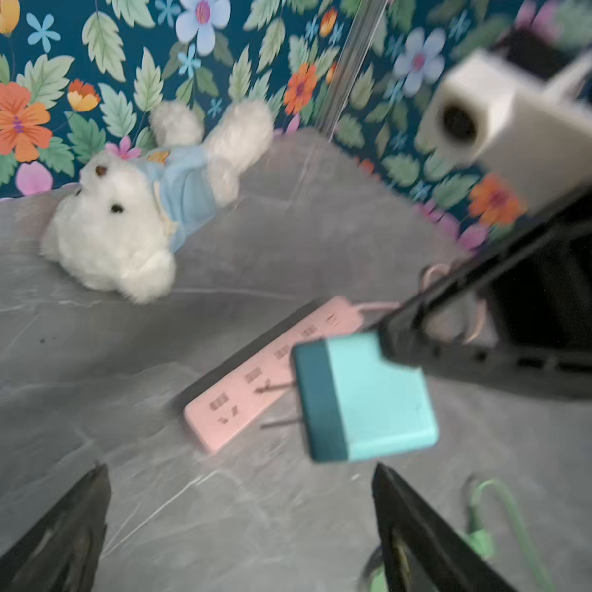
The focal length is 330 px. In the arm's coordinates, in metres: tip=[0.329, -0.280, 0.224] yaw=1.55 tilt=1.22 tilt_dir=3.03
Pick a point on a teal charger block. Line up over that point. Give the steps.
Teal charger block: at (364, 397)
Spot straight below the gripper: (184, 567)
Error right in the picture: about 0.042 m
Error up in the picture: about 0.029 m
Picture right, in the arm's axes = (cos(yaw), sin(yaw)) = (cos(1.55), sin(1.55)) = (0.021, 1.000)
Picture up, in the arm's axes = (-sin(yaw), cos(yaw)) = (-1.000, 0.021)
Move = error right * picture right + error up * picture up = 0.042 * (0.021, 1.000) + 0.029 * (-1.000, 0.021) = (-0.028, 0.043) m
Target = tip + move = (0.329, -0.280) + (-0.028, 0.043) = (0.301, -0.237) m
Length of the move = sqrt((-0.028)^2 + 0.043^2) = 0.051 m
Lined up before the move (within 0.02 m)? 0.051 >= 0.02, so no
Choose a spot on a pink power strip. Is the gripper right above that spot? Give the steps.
Pink power strip: at (229, 405)
Spot straight below the gripper: (184, 567)
Error right in the picture: about 0.024 m
Error up in the picture: about 0.108 m
Picture right, in the arm's axes = (cos(yaw), sin(yaw)) = (cos(1.55), sin(1.55)) = (0.021, 1.000)
Picture up, in the arm's axes = (-sin(yaw), cos(yaw)) = (-1.000, 0.021)
Move = error right * picture right + error up * picture up = 0.024 * (0.021, 1.000) + 0.108 * (-1.000, 0.021) = (-0.107, 0.026) m
Target = tip + move = (0.329, -0.280) + (-0.107, 0.026) = (0.222, -0.254) m
Length of the move = sqrt((-0.107)^2 + 0.026^2) = 0.110 m
Lined up (within 0.02 m)? 0.110 >= 0.02, so no
